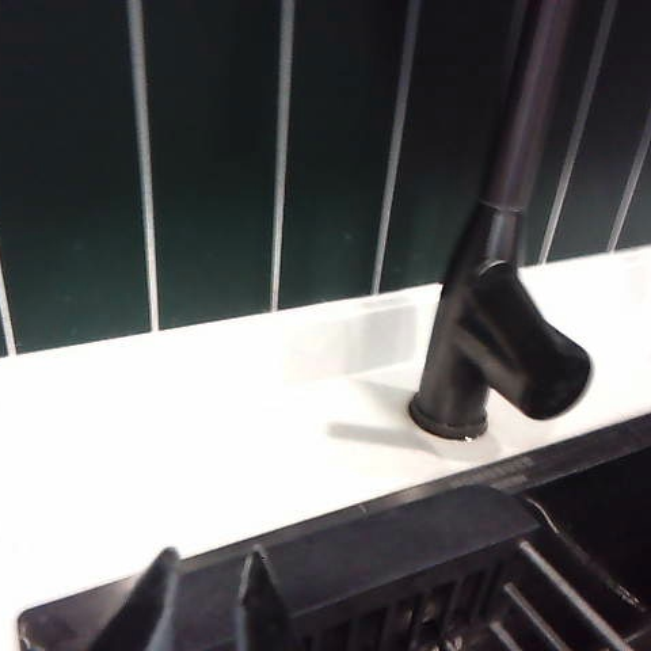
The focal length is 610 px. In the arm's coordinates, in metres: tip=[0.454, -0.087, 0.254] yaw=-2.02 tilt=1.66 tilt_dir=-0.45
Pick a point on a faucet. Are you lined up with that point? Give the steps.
Faucet: pixel (494, 338)
Going straight down, the gripper lands: below the image
Offset right in the image: about 0.123 m
Offset up in the image: about 0.218 m
Image right, in the arm's axes = (cos(yaw), sin(yaw)) = (cos(-2.02), sin(-2.02)) = (-0.434, -0.901)
Image up, in the arm's axes = (-sin(yaw), cos(yaw)) = (0.901, -0.434)
Move = offset right * image right + offset up * image up = 0.123 * (-0.434, -0.901) + 0.218 * (0.901, -0.434) = (0.143, -0.205) m
Goal = tip + move = (0.454, -0.087) + (0.143, -0.205) = (0.597, -0.292) m
Length of the move = sqrt(0.143^2 + (-0.205)^2) = 0.250 m
Lined up (within 0.02 m)? 0.250 >= 0.02, so no
